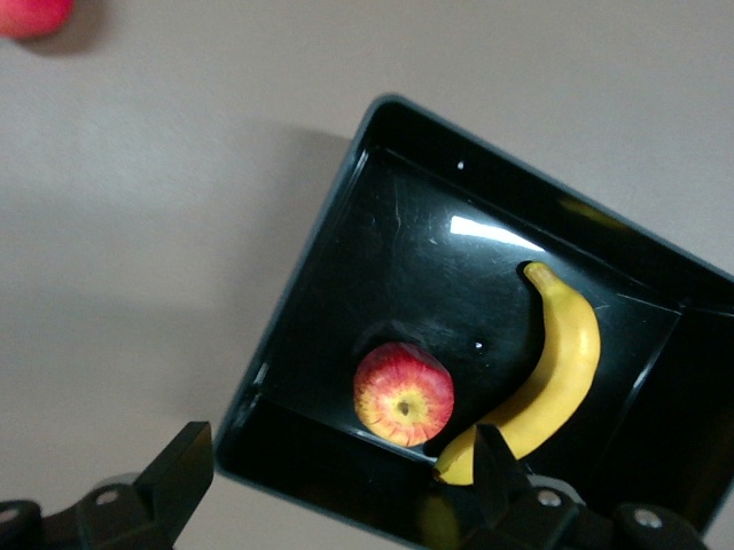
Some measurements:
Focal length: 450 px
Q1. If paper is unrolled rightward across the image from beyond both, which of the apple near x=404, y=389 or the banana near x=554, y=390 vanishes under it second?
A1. the banana

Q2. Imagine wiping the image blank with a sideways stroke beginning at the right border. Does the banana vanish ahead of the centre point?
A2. yes

